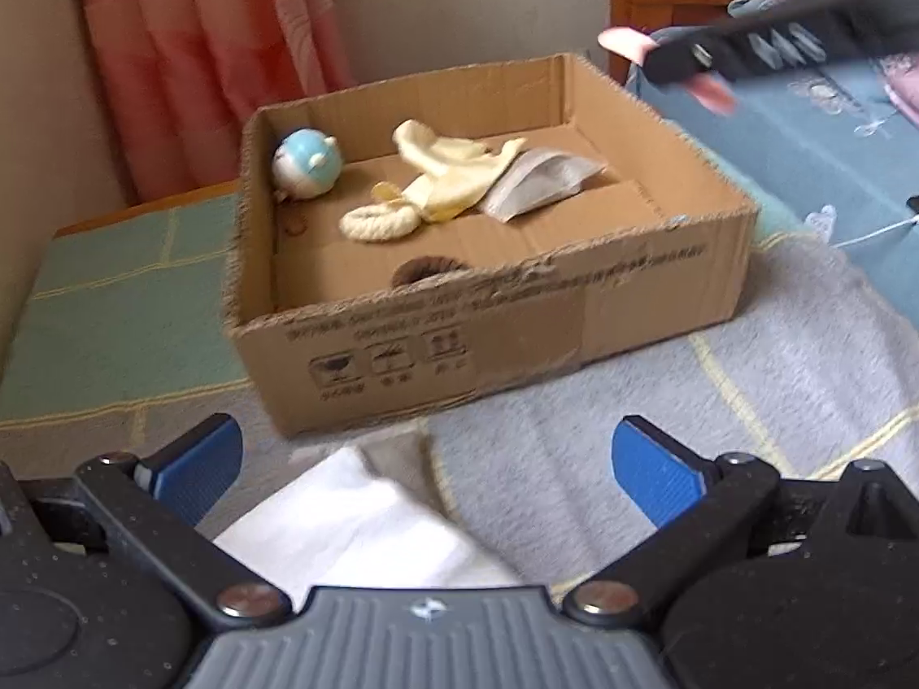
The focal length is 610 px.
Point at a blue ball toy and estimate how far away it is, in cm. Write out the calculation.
Location: (306, 163)
Endpoints: (288, 196), (324, 133)
Size in the image = sqrt((324 - 288)^2 + (196 - 133)^2) = 73 px
Real size ≈ 5.0 cm
Depth = focal length * real size / size in the image = 610 * 5.0 / 73 = 41.8 cm
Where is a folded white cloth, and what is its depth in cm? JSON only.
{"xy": [353, 534], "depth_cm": 21.8}
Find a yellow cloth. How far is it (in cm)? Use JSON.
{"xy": [450, 176], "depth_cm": 38.8}
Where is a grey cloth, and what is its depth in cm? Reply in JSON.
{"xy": [540, 188], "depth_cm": 38.1}
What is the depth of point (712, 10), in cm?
106.7
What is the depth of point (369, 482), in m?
0.234
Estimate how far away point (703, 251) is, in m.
0.268
